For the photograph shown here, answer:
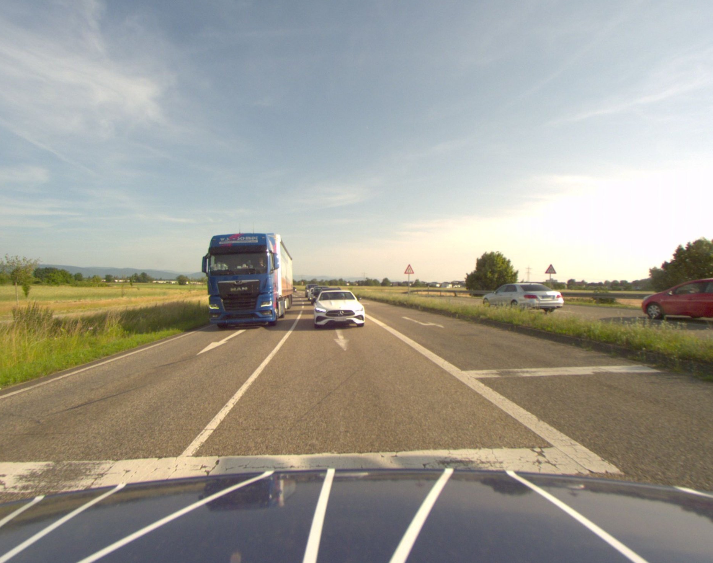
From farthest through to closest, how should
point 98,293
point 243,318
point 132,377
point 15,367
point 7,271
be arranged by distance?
point 98,293, point 7,271, point 243,318, point 15,367, point 132,377

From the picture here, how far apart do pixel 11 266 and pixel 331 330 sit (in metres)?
29.8

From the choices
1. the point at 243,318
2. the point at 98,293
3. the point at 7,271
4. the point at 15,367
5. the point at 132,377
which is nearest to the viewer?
the point at 132,377

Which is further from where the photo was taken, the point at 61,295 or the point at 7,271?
the point at 61,295

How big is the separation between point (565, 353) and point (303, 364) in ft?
19.3

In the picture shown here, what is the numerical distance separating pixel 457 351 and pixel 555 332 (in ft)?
10.6

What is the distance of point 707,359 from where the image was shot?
5916 millimetres

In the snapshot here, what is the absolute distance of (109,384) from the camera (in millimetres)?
6130

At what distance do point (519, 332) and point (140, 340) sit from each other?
12339 mm

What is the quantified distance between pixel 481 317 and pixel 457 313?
7.06 ft

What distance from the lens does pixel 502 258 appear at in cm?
4166

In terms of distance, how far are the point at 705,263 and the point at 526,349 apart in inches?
1034

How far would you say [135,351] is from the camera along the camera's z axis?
9.25 m

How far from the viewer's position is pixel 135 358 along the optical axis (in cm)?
838

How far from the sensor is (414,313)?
19.4 meters

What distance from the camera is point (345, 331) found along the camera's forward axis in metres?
12.5

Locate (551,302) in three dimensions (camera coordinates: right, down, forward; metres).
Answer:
(7.94, 0.90, 15.01)

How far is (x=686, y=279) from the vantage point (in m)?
28.3

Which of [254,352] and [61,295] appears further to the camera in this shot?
[61,295]

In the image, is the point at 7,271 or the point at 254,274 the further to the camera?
the point at 7,271

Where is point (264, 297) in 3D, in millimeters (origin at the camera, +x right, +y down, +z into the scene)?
(-3521, 628, 12827)

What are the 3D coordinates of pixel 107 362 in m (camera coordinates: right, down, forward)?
(-6.08, 1.96, 7.95)

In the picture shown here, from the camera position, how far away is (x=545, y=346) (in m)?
9.03
